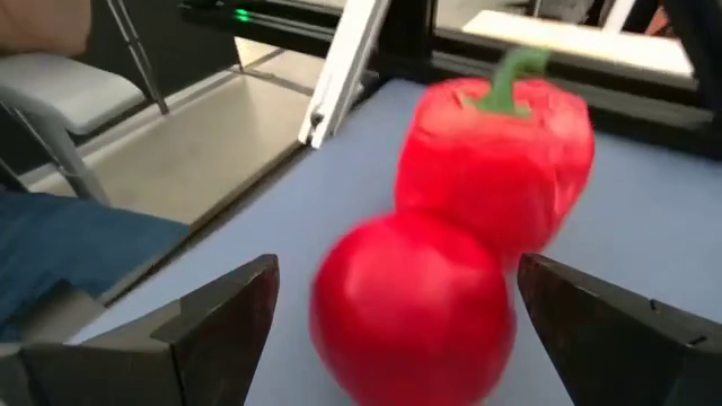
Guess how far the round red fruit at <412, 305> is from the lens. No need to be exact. ~9 centimetres
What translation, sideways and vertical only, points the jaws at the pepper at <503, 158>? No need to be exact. right 3 centimetres, then up 3 centimetres
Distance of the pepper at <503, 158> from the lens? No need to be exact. ~11 centimetres
